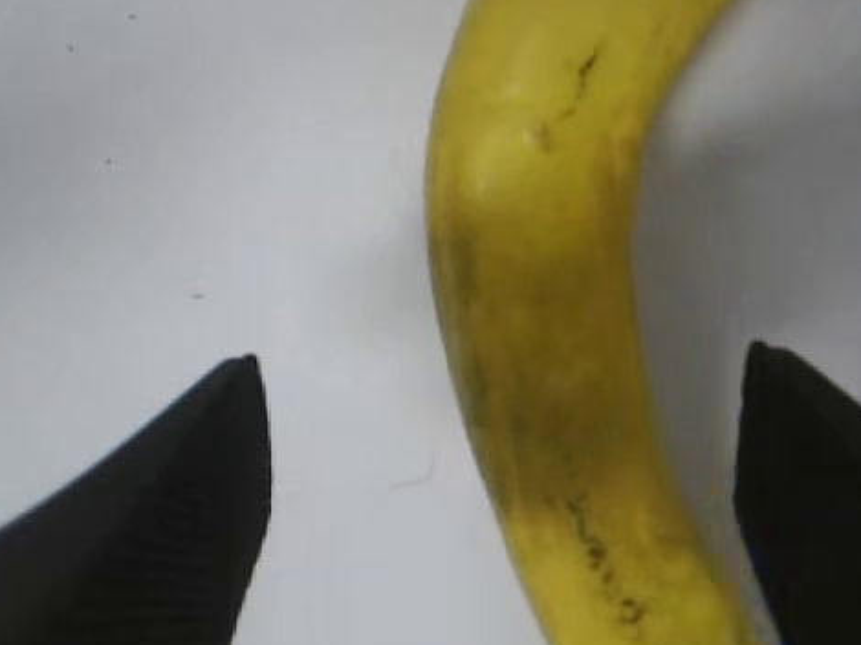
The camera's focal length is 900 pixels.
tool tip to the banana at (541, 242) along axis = 1.8 centimetres.
